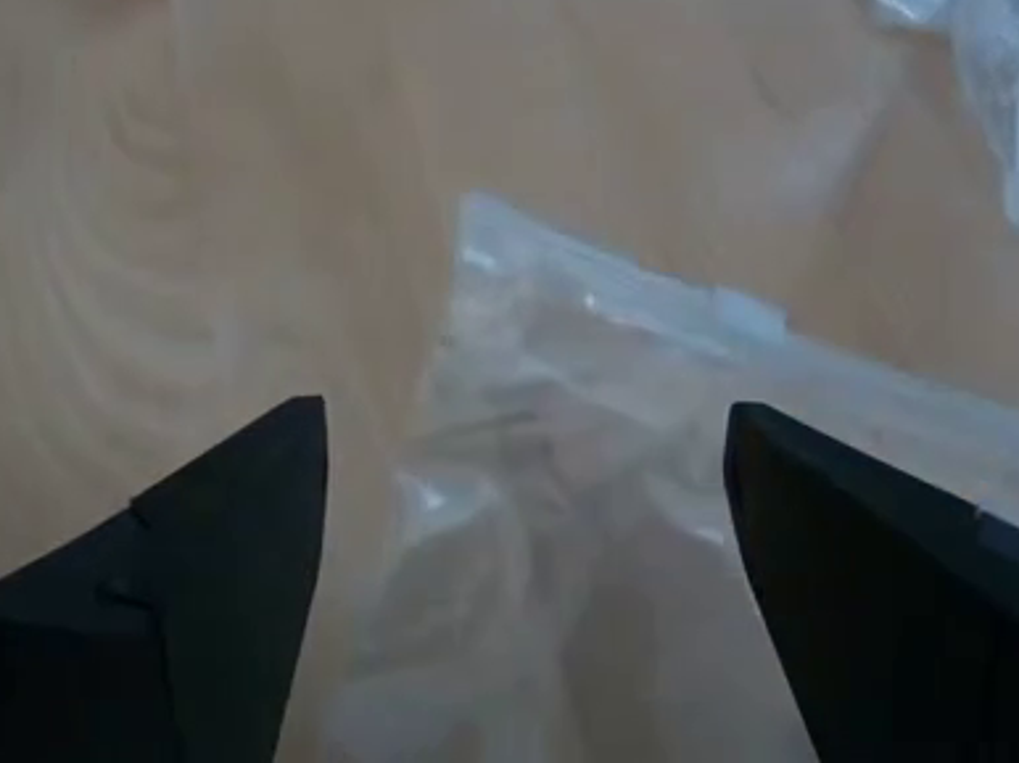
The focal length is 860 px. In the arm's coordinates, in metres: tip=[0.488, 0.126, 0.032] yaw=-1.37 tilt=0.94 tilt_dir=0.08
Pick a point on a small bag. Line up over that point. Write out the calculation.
Small bag: pixel (587, 471)
Spot straight below the gripper: (469, 515)
Gap right in the picture ~ 0.020 m
Gap up in the picture ~ 0.008 m
Picture right, in the arm's axes = (cos(yaw), sin(yaw)) = (cos(-1.37), sin(-1.37)) = (0.199, -0.980)
Picture up, in the arm's axes = (-sin(yaw), cos(yaw)) = (0.980, 0.199)
Move = gap right * picture right + gap up * picture up = 0.020 * (0.199, -0.980) + 0.008 * (0.980, 0.199) = (0.012, -0.018) m
Target = tip + move = (0.488, 0.126) + (0.012, -0.018) = (0.500, 0.108) m
Length of the move = sqrt(0.012**2 + (-0.018)**2) = 0.022 m
Lined up already (within 0.02 m)? 0.022 >= 0.02, so no
